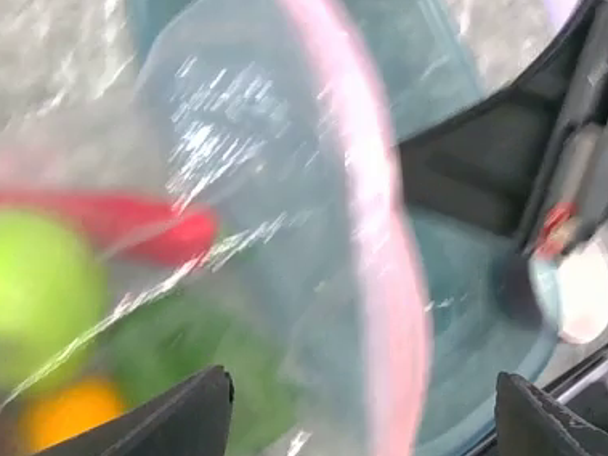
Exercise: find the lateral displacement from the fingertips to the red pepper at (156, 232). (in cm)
10.4 centimetres left
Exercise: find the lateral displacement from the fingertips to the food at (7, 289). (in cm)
14.5 centimetres left
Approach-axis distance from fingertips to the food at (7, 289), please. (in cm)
7.9 centimetres
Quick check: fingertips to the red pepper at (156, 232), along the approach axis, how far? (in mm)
131 millimetres
